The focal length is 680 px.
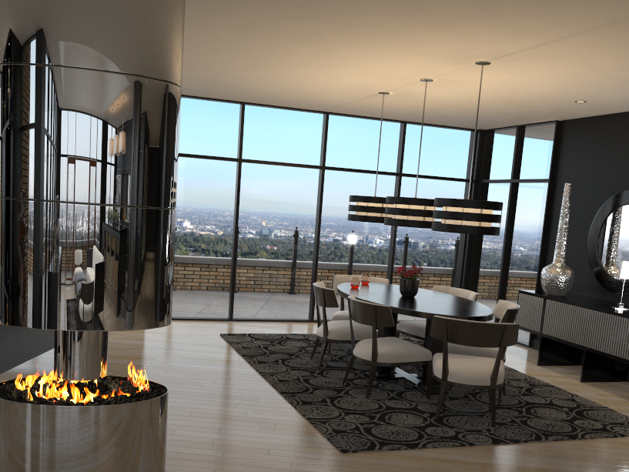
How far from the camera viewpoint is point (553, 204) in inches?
322

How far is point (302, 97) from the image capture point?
25.7ft

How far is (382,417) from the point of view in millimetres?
4993

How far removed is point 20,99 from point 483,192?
7430 mm

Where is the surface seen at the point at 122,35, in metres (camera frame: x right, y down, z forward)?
(-0.86, -0.89, 3.13)

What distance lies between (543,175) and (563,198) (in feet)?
3.37

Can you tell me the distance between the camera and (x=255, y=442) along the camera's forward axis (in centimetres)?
431

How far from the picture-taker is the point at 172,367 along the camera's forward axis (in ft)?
19.9

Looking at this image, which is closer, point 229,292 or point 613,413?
point 613,413

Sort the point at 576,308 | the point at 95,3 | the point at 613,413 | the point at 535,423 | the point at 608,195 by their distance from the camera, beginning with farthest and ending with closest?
the point at 608,195 → the point at 576,308 → the point at 613,413 → the point at 535,423 → the point at 95,3

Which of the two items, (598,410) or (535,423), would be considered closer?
(535,423)

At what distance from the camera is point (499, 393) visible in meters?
5.45

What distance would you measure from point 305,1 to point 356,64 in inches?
68.3

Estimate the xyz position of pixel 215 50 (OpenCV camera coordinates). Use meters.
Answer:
(-0.81, -1.50, 5.70)

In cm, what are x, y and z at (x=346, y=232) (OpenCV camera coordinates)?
(42, -4, 913)

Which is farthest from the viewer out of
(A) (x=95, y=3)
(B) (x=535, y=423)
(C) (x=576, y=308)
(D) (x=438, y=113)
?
(D) (x=438, y=113)

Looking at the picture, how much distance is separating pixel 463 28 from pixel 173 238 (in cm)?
238

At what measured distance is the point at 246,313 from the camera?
28.8 ft

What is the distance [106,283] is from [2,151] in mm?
751

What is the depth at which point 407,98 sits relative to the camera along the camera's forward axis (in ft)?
24.3

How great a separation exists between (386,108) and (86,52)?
18.3ft

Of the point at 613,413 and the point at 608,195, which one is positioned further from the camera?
the point at 608,195

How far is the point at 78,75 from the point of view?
3.07 m
